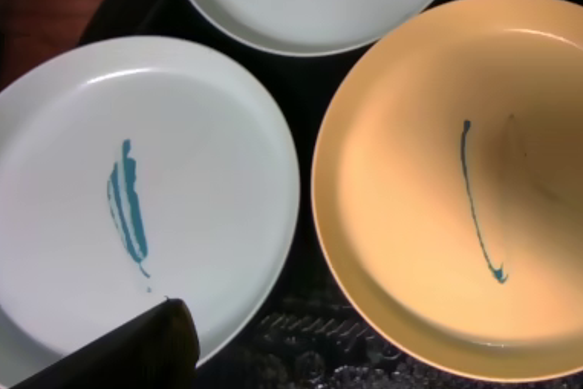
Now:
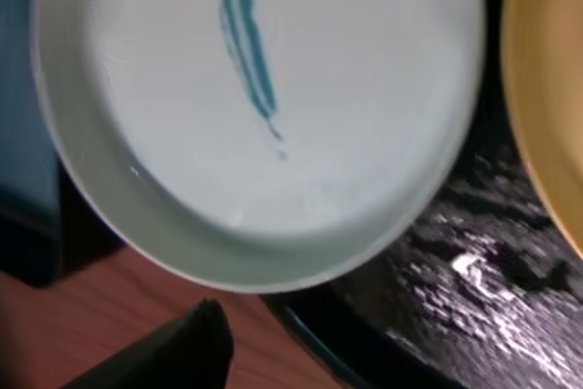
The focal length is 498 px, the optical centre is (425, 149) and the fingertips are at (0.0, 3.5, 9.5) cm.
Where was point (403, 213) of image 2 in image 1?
[243, 320]
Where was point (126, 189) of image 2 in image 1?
out of view
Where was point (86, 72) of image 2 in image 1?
out of view
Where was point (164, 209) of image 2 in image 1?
[11, 342]
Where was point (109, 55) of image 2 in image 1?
out of view
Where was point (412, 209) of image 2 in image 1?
[249, 315]
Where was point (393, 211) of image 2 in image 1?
[237, 321]
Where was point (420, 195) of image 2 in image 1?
[256, 305]
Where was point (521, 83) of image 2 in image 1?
[322, 218]
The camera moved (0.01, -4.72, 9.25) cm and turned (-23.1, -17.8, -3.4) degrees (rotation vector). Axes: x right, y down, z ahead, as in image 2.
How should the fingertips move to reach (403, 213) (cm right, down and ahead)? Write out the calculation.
Match in image 1: (243, 320)
Lens distortion: small
Without the rotation = (243, 320) rotated by (23.1, 17.8, 3.4) degrees = (408, 102)
Shift in y = 102 − 213 = -111 px
Pixels from centre = 102 − 149 = -47 px
Depth = (focal length × move down − pixels from centre × move ahead) ÷ shift = (498 × (-4.72) − (-47) × 9.25) ÷ (-111) = (-2350.56 − (-434.75)) ÷ (-111) = -1915.81 ÷ (-111) = 17.3 cm
Right of the camera = (x − centre x) × depth ÷ focal length = (403 − 425) × 17.3 ÷ 498 = -0.8 cm
Down from the camera = (y − centre y) × depth ÷ focal length = (213 − 149) × 17.3 ÷ 498 = 2.2 cm
Offset = (right, down, depth) − fingertips = (-0.8, 2.2, 17.3) − (0.0, 3.5, 9.5) = (-0.8, -1.3, 7.8) cm
Between the fingers? no
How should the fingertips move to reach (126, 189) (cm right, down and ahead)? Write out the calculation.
Match in image 1: out of view, so can't triangulate
Depth ≈ 20.5 cm
Right of the camera = (x − centre x) × depth ÷ focal length = (126 − 425) × 20.5 ÷ 498 = -12.3 cm
Down from the camera = (y − centre y) × depth ÷ focal length = (189 − 149) × 20.5 ÷ 498 = 1.6 cm
Offset = (right, down, depth) − fingertips = (-12.3, 1.6, 20.5) − (0.0, 3.5, 9.5) = (-12.3, -1.9, 11.0) cm
Between the fingers? no
